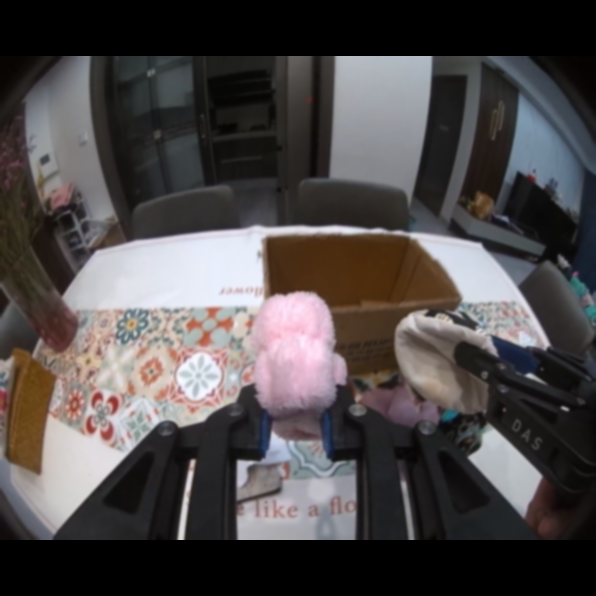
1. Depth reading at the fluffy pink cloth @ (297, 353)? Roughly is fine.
9 centimetres
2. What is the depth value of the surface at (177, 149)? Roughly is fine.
110 centimetres
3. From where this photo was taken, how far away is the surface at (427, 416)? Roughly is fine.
25 centimetres
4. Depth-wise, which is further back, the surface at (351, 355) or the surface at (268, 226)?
the surface at (268, 226)
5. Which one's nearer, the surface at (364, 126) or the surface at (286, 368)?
the surface at (286, 368)
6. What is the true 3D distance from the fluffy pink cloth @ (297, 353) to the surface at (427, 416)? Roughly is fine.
27 centimetres
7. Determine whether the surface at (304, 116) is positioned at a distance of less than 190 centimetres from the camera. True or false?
true
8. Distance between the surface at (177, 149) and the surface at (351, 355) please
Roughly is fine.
162 centimetres
